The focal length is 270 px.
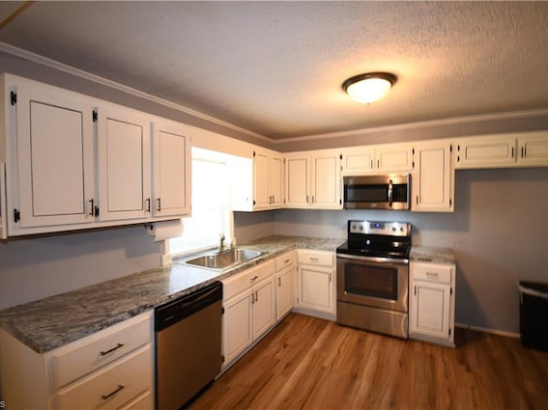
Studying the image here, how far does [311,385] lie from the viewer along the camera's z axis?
2270 mm

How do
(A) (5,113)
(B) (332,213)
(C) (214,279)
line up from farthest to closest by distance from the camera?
1. (B) (332,213)
2. (C) (214,279)
3. (A) (5,113)

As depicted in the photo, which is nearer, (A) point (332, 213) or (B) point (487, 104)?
(B) point (487, 104)

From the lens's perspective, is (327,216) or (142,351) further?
(327,216)

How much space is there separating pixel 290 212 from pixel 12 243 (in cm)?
320

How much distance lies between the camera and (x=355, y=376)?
7.78 ft

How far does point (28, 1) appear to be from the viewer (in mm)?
1189

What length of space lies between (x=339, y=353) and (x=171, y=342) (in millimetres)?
1700

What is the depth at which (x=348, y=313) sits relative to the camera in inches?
126

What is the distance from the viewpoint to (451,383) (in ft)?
7.46

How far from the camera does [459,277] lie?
10.5ft

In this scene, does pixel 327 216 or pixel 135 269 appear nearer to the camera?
pixel 135 269

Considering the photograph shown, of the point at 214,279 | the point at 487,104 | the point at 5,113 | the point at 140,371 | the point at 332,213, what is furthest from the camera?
the point at 332,213

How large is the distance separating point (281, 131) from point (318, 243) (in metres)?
1.62

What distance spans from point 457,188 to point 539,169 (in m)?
0.76

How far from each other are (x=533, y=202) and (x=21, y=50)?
4.61 metres

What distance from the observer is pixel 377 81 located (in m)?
2.00

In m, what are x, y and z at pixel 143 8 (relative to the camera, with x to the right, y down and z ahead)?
(-0.62, -0.94, 1.30)

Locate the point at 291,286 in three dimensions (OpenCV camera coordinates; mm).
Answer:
(226, 1044, 3487)

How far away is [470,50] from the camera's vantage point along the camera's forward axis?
1.69 meters

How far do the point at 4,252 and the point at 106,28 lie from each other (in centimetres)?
141

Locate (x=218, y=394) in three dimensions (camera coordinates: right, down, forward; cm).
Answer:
(-44, 152, 217)

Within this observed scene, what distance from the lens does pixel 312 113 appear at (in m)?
2.95
